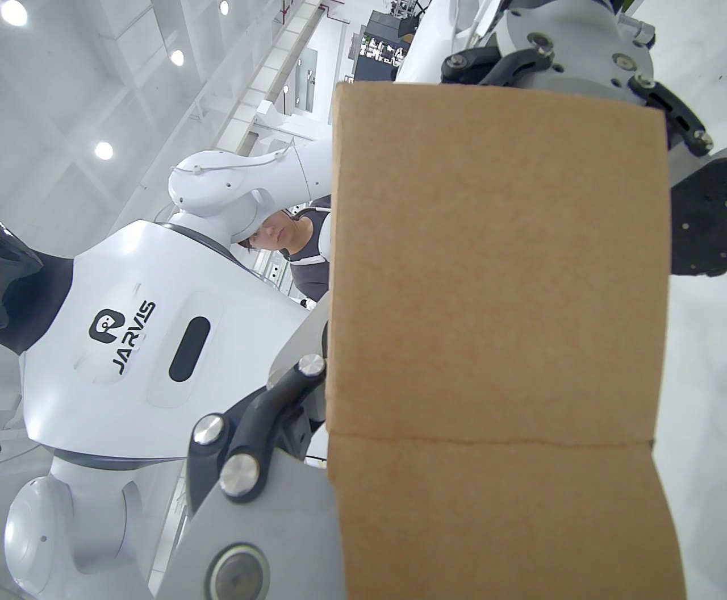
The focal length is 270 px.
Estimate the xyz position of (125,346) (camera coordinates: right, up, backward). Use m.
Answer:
(-0.219, -0.058, -0.252)

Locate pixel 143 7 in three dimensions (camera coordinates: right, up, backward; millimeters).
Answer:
(-2680, 3588, -3075)

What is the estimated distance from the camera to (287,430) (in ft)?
0.230

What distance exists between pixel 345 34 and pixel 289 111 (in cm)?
202.9

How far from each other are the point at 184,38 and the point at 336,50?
3051 mm

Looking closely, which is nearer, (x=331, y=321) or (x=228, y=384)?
(x=331, y=321)

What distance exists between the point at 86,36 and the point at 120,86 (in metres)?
0.623

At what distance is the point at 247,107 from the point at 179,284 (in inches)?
243.51

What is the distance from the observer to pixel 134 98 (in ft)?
11.345

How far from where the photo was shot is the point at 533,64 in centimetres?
9.7

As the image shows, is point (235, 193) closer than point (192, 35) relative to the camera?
Yes

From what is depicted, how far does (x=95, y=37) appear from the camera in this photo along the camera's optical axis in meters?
2.884

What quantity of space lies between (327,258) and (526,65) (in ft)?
2.553

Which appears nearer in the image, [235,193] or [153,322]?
[153,322]

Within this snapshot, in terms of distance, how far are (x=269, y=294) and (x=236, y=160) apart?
0.721ft

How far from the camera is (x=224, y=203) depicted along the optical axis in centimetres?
40.4

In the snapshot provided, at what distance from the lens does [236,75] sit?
189.48 inches

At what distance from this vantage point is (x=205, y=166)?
40.0 centimetres

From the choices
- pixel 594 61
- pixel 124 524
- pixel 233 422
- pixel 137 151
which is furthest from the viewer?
pixel 137 151

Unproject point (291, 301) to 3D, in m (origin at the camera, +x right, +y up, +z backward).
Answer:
(-0.091, -0.021, -0.398)

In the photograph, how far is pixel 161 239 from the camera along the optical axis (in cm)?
32.4

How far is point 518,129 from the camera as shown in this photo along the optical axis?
0.184 feet

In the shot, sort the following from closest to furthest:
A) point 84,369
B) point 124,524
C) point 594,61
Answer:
1. point 594,61
2. point 84,369
3. point 124,524
